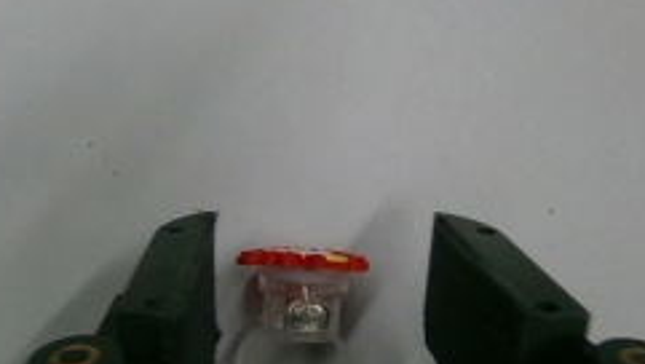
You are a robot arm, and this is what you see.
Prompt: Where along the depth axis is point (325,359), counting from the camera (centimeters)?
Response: 11.9

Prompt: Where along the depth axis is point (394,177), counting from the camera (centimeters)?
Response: 13.5

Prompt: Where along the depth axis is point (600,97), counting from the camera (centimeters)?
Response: 15.2

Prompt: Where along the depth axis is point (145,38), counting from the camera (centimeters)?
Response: 13.6

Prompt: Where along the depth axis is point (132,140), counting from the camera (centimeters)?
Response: 12.7

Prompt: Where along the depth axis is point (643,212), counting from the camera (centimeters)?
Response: 14.3

